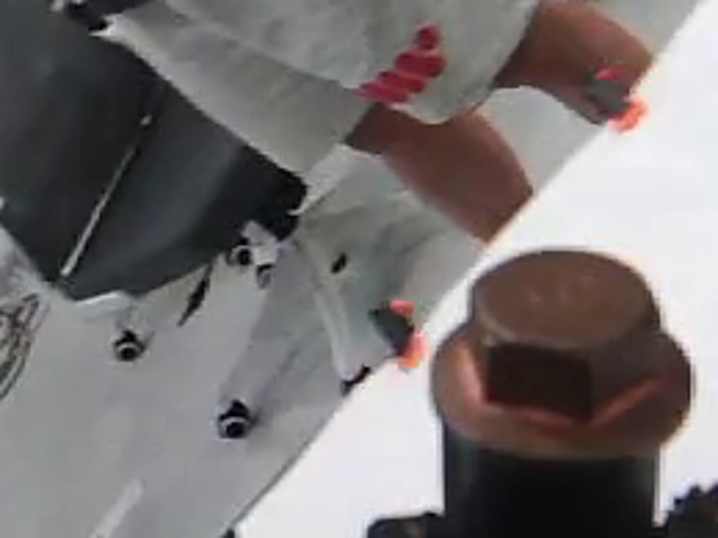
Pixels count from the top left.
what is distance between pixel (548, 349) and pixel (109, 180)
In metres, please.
2.56 metres
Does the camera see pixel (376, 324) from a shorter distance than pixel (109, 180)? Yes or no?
yes
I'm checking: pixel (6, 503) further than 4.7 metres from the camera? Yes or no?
no
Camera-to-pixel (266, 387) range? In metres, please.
2.56 metres
